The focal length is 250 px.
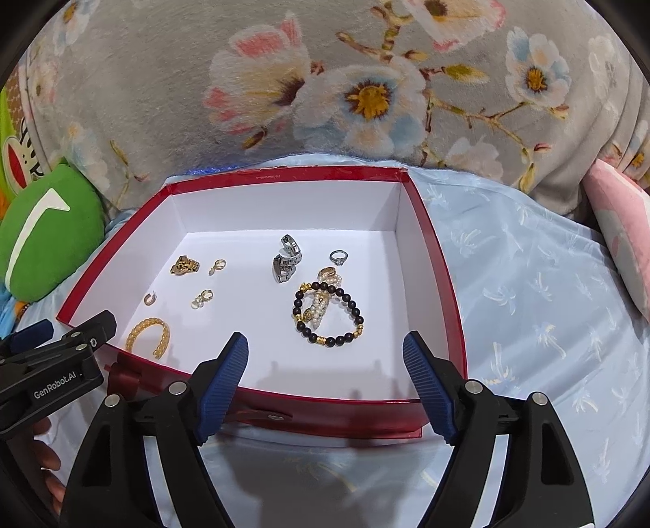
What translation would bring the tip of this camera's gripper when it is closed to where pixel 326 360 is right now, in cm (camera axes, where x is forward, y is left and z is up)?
(7.1, 0.2, -3.6)

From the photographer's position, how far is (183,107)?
0.980 ft

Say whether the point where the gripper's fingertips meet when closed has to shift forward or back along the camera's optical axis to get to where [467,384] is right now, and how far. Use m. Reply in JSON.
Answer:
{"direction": "back", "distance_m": 0.061}

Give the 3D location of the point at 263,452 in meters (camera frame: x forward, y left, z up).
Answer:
(0.141, 0.044, -0.127)

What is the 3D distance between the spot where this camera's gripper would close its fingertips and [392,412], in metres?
0.049

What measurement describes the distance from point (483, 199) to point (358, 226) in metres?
0.209

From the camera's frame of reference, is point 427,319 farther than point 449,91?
No

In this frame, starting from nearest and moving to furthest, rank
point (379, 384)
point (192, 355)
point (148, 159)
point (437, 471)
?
point (437, 471), point (379, 384), point (192, 355), point (148, 159)

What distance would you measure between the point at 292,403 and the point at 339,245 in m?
0.218

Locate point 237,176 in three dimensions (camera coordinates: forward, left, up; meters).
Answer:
(0.289, 0.113, 0.122)

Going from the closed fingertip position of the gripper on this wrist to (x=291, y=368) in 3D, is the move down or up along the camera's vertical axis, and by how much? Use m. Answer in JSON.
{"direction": "down", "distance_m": 0.042}

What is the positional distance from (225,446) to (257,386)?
0.059 metres

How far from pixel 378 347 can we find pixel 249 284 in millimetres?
151

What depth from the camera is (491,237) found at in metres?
0.286

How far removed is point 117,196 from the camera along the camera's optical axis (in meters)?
0.403

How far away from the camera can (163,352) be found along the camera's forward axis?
0.206m

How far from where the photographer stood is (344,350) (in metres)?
0.207

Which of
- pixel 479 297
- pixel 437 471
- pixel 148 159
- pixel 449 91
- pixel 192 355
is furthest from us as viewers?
pixel 148 159

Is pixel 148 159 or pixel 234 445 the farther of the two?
pixel 148 159

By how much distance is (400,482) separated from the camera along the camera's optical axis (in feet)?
0.398

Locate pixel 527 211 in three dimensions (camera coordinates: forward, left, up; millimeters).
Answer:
(322, -344, 105)

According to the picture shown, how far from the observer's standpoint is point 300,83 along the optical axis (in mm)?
290

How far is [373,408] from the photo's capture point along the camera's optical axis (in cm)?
9.9

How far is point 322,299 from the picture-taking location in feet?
0.785

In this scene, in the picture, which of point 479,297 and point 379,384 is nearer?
point 379,384

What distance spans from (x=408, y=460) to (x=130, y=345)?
0.948 feet

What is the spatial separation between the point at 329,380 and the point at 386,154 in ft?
1.201
